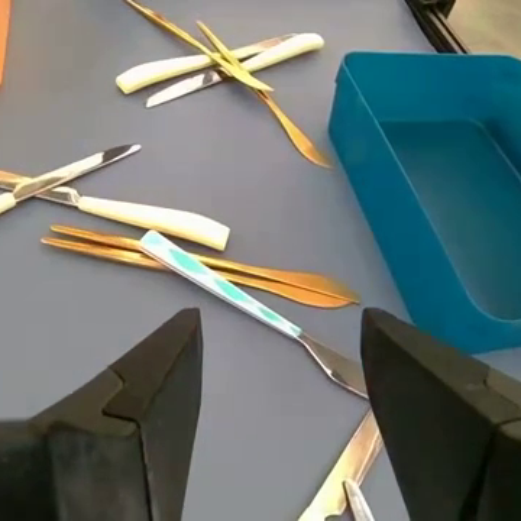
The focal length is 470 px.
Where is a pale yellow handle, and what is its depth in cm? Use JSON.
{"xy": [184, 225], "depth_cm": 32.7}
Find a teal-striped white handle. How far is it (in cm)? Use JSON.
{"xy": [158, 246], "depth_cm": 30.6}
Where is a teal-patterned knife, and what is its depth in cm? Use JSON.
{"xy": [342, 369], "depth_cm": 29.2}
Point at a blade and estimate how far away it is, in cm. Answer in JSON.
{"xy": [355, 462], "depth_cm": 26.1}
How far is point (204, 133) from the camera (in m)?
0.401
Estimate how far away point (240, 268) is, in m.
0.322
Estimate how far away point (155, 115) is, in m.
0.406
